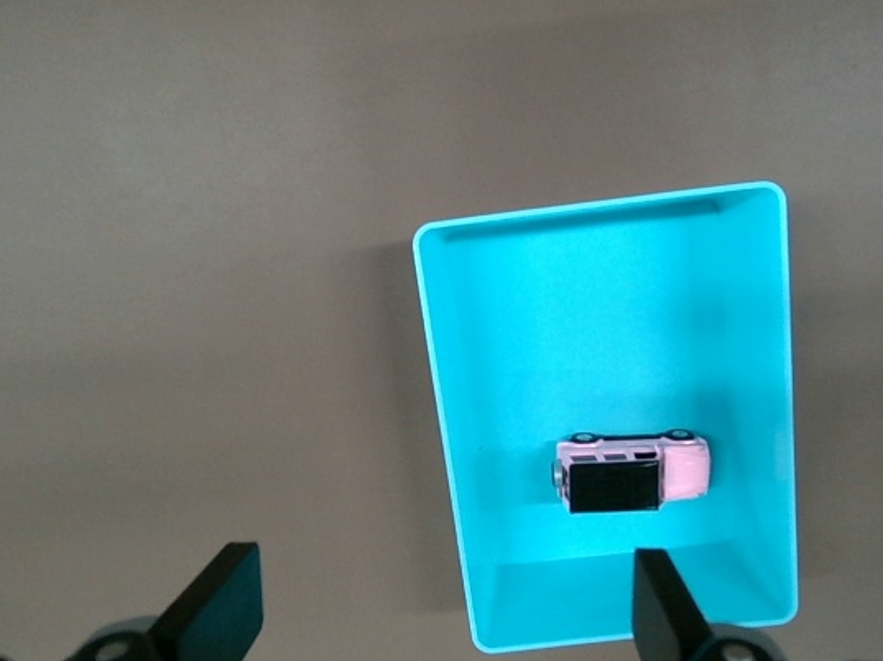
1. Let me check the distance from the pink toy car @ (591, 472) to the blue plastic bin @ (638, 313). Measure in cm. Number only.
13.5
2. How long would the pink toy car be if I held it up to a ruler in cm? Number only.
12.3
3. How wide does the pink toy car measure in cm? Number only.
5.9
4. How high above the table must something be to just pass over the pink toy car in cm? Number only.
6.1
